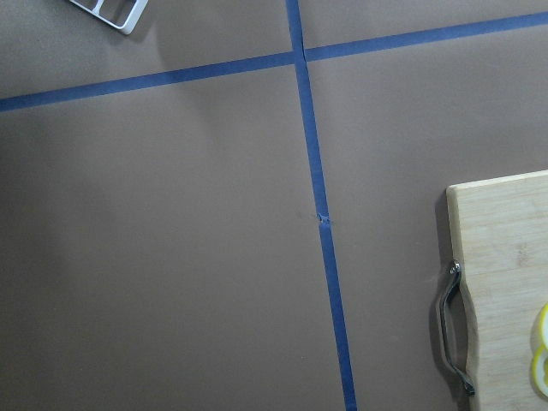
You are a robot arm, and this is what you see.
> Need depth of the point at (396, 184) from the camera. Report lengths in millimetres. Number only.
334
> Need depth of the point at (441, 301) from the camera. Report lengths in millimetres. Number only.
340
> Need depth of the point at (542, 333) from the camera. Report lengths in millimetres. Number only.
327
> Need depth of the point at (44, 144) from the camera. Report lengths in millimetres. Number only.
330
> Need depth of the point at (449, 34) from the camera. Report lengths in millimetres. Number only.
323
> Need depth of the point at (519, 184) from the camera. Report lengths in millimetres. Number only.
318
